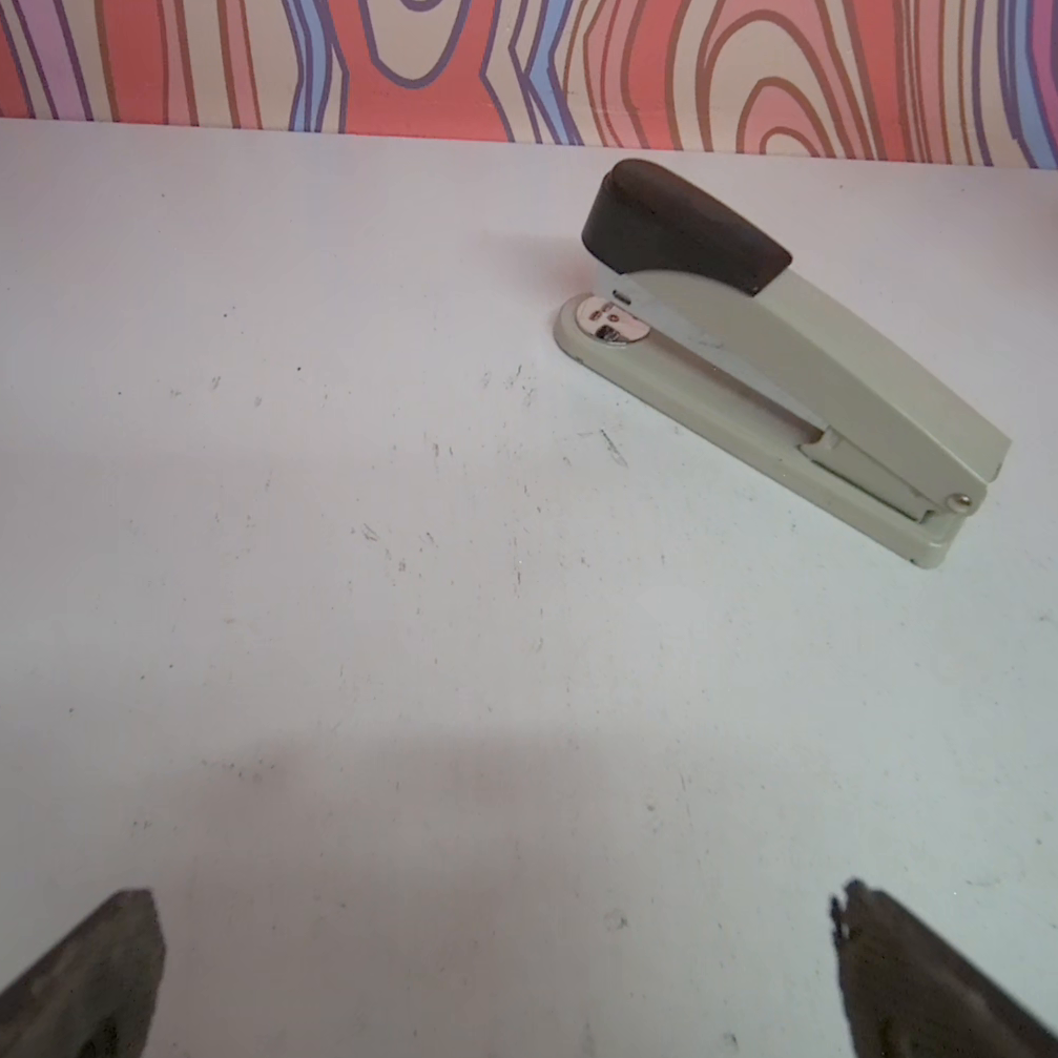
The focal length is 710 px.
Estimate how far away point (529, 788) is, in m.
0.165
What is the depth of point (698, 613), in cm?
19.8
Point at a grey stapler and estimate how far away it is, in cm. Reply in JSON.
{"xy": [702, 327], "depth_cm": 22.3}
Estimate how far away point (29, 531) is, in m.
0.200
